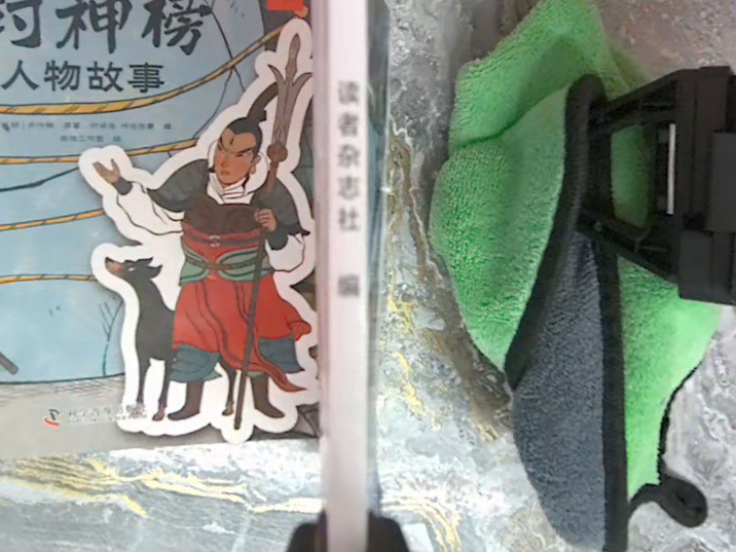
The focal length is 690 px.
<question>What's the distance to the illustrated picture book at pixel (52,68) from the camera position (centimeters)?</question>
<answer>It's roughly 23.5 centimeters from the lens.</answer>
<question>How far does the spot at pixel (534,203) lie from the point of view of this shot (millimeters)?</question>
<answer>It's 246 millimeters away.</answer>
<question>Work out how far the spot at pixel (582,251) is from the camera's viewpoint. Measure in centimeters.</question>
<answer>Its depth is about 23.9 centimeters.</answer>
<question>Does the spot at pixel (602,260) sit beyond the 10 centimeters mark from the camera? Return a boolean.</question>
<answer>True</answer>
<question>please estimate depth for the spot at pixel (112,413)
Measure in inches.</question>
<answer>About 10.6 inches.</answer>
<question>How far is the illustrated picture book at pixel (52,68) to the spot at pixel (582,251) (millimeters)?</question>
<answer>About 195 millimeters, straight-line.</answer>
